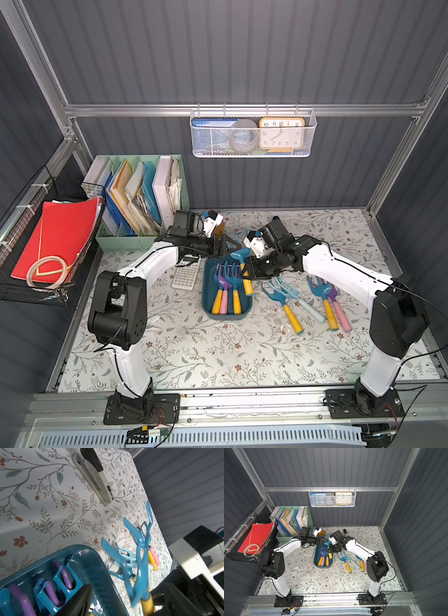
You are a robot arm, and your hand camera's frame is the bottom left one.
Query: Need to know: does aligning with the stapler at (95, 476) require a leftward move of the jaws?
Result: Yes
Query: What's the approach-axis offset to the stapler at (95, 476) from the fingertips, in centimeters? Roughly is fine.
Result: About 25 centimeters
